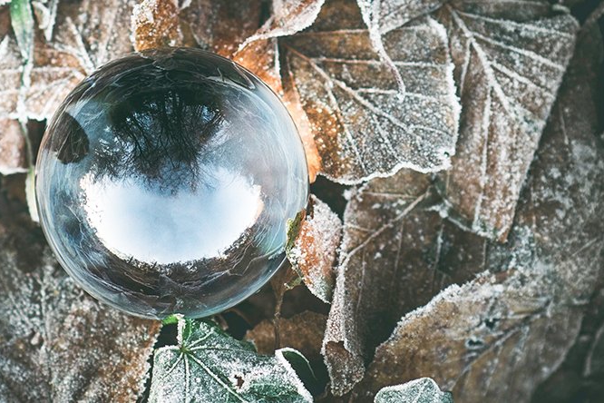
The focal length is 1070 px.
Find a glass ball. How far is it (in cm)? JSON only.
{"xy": [171, 181], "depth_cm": 29.1}
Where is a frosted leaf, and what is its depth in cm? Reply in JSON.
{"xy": [390, 268], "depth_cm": 35.6}
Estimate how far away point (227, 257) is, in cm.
30.2
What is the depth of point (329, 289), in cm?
34.3
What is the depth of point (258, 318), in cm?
37.1
